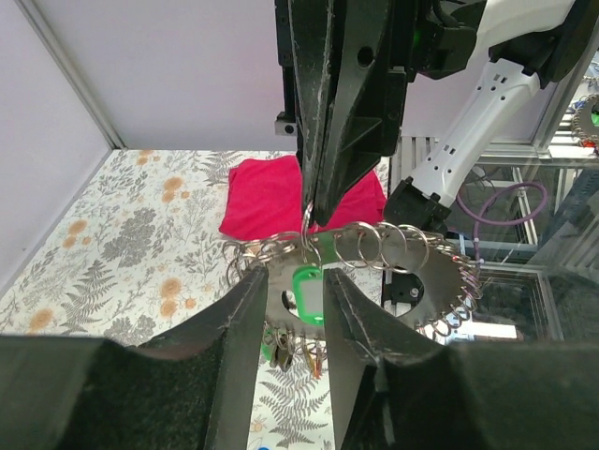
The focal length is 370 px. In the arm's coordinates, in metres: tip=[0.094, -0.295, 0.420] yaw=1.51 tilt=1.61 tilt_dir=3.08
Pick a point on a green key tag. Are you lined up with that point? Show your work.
Green key tag: at (306, 281)
Spot straight below the gripper: (301, 315)
Error right in the image ≈ 0.004 m
Error up in the image ≈ 0.010 m
Image right, in the arm's axes = (cos(yaw), sin(yaw)) = (cos(1.51), sin(1.51)) = (0.061, 0.998)
Image up, in the arm's axes = (-sin(yaw), cos(yaw)) = (-0.998, 0.061)
Move = error right × image right + error up × image up = 0.004 × (0.061, 0.998) + 0.010 × (-0.998, 0.061) = (-0.010, 0.005) m
Target = tip + move = (0.094, -0.295) + (-0.010, 0.005) = (0.084, -0.290) m
Length of the move = √((-0.010)² + 0.005²) = 0.011 m
Lined up (within 0.02 m)? 0.011 < 0.02, so yes
